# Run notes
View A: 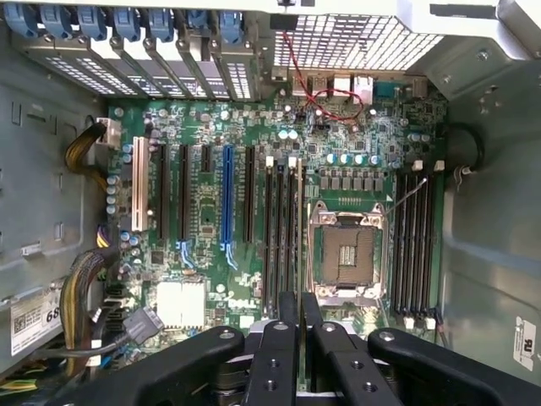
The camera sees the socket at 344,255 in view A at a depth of 32 cm.
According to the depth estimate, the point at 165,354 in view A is 9 cm from the camera.
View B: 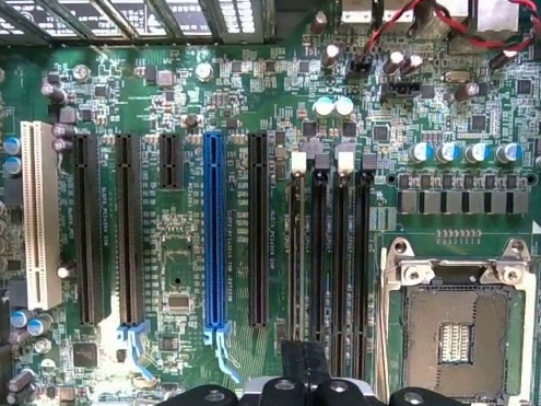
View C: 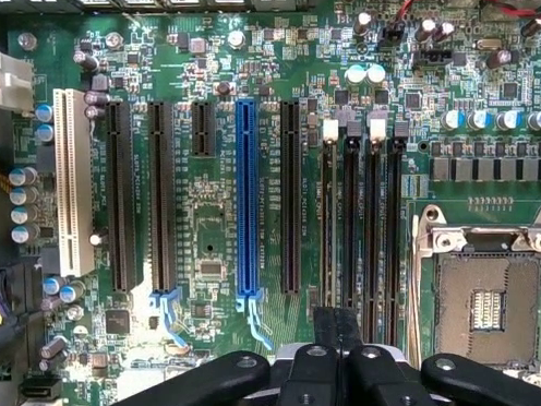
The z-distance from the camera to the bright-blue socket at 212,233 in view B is 20 cm.
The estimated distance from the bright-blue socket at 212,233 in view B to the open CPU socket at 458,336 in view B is 13 cm.
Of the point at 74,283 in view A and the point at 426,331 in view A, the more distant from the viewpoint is the point at 426,331 in view A.
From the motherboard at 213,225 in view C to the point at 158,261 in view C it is 3 cm.
